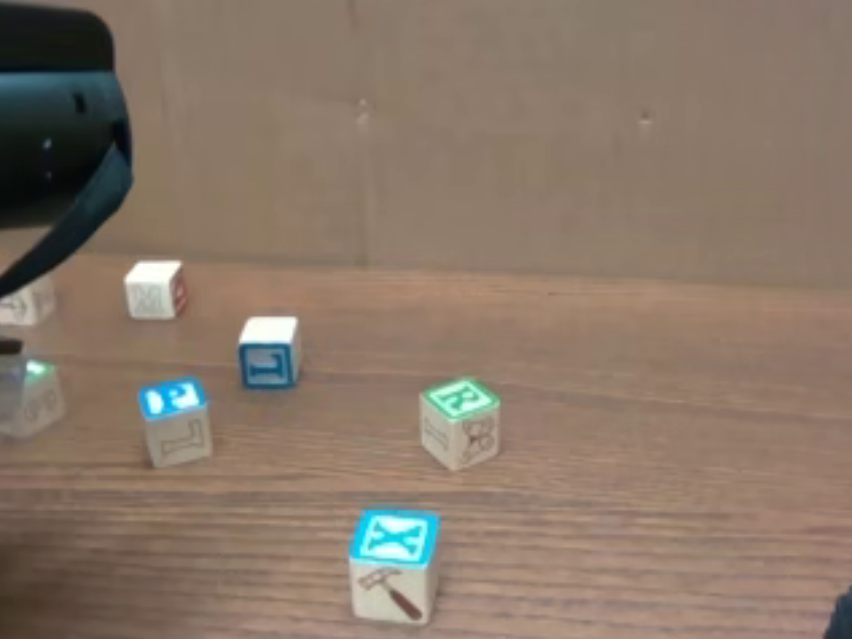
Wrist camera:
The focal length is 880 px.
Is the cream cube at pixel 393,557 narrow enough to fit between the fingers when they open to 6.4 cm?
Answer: Yes.
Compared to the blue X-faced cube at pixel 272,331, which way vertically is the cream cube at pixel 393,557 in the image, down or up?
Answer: Down.
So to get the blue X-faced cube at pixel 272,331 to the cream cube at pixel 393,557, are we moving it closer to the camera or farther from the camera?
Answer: Closer.
